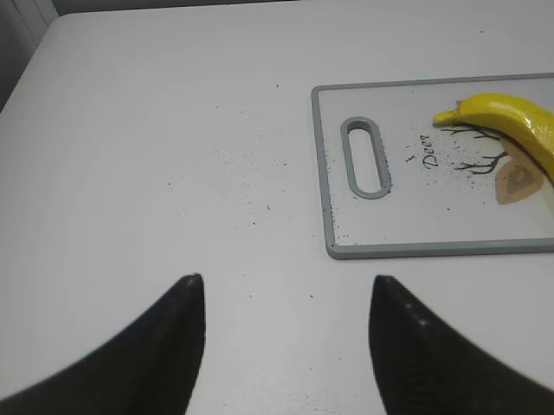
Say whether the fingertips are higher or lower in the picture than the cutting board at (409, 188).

Lower.

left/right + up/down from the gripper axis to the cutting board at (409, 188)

Right: 11.9 cm and down: 6.2 cm.

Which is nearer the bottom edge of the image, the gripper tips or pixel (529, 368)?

Pixel (529, 368).

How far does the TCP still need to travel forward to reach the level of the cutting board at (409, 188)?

28.0 cm.

